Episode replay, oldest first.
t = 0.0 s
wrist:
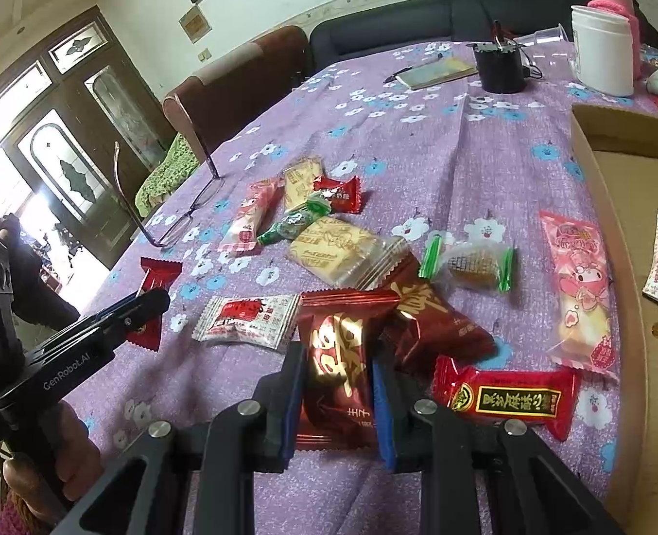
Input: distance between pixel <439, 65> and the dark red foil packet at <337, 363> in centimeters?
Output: ~45.2 cm
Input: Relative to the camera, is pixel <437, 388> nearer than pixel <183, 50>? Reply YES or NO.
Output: YES
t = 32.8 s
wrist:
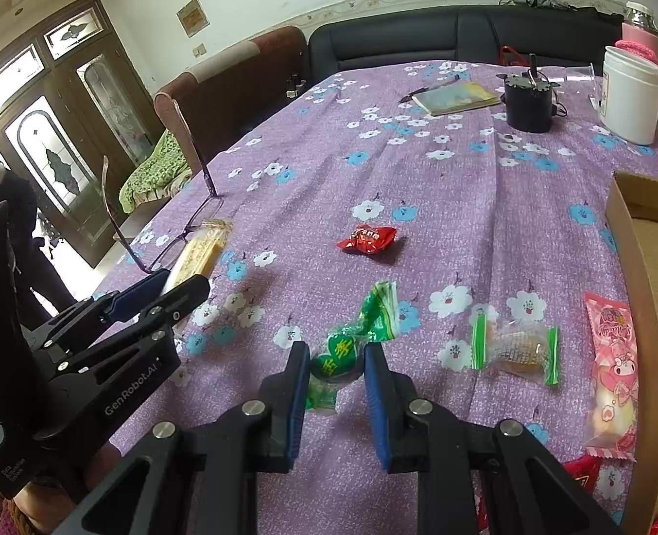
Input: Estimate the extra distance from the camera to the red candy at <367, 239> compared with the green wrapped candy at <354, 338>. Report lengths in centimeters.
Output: ~9.2 cm
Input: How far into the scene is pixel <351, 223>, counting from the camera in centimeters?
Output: ~24.2 cm
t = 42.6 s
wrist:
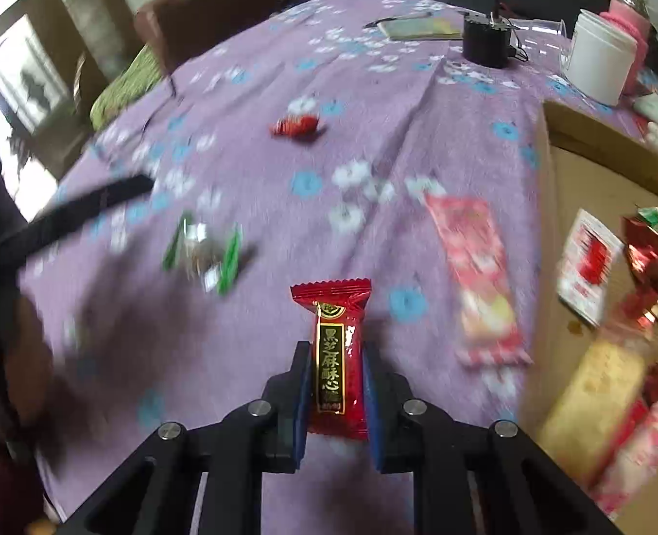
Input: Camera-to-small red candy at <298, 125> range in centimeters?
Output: ~20.9 cm
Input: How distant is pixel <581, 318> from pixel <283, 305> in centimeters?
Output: ~16.6 cm
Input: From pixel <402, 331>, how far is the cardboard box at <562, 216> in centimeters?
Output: ~13.2 cm
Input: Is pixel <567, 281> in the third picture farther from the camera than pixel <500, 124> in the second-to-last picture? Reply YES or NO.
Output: NO
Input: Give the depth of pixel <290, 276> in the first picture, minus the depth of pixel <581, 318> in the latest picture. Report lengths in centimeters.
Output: 8.7 cm
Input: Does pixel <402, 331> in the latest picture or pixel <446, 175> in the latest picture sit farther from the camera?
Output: pixel <446, 175> in the latest picture
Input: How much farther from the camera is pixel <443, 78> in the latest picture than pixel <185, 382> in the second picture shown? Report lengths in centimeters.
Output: 4.3 cm
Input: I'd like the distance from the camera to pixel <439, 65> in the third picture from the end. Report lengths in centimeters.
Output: ~35.4 cm
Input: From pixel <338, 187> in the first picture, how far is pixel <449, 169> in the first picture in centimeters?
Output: ~8.6 cm
